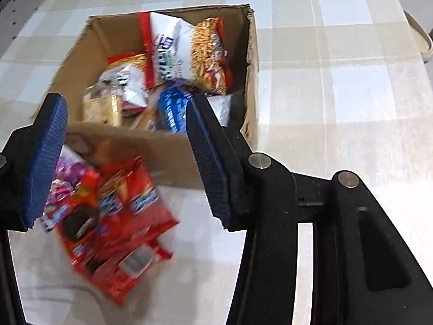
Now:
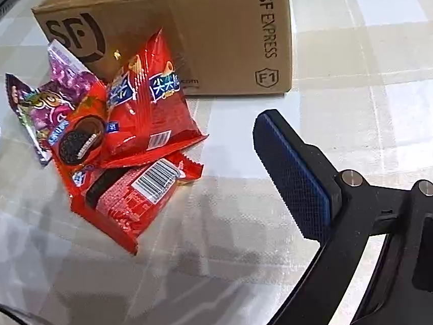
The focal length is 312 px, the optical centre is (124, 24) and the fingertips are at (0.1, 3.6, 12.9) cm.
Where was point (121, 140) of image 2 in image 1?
[109, 240]
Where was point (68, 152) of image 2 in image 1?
[69, 232]
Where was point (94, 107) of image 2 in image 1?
[88, 196]
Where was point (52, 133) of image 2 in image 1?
[56, 212]
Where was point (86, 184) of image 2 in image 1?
[84, 256]
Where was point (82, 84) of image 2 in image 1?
[78, 171]
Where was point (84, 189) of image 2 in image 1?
[83, 260]
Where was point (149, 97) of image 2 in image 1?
[131, 212]
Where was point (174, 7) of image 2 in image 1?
[153, 143]
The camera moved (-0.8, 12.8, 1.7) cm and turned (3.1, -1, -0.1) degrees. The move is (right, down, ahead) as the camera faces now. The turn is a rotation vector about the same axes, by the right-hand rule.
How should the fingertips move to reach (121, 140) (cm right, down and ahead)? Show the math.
Same point in image 1: (109, 240)
Lens distortion: too large to triangulate
Depth ≈ 20.9 cm
Right of the camera ≈ -0.2 cm
Down from the camera ≈ 8.1 cm
Offset = (right, down, depth) - fingertips = (-0.2, 8.1, 20.9) - (0.1, 3.6, 12.9) = (-0.3, 4.5, 8.0) cm
Between the fingers? no
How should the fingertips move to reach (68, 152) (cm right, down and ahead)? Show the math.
Same point in image 1: (69, 232)
Lens distortion: too large to triangulate
Depth ≈ 25.4 cm
Right of the camera ≈ -5.0 cm
Down from the camera ≈ 11.3 cm
Offset = (right, down, depth) - fingertips = (-5.0, 11.3, 25.4) - (0.1, 3.6, 12.9) = (-5.1, 7.7, 12.5) cm
Between the fingers? no
